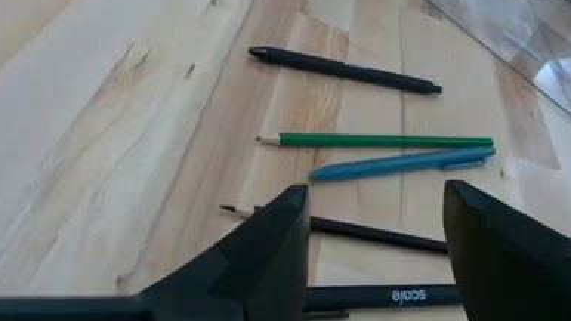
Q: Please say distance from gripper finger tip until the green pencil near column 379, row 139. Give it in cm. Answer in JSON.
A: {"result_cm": 19.2}
